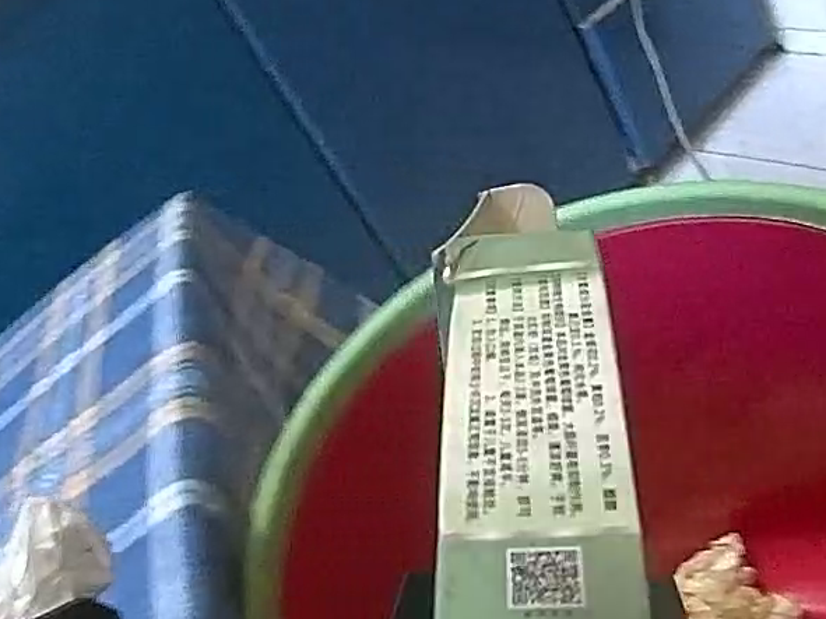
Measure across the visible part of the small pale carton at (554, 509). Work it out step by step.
Real size ≈ 2.4 cm
Edge pixels: (439, 509), (636, 509)
Size in pixels = 636 - 439 = 197 px
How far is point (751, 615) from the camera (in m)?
0.401
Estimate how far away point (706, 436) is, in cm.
37.0
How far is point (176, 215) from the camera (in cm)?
42.5
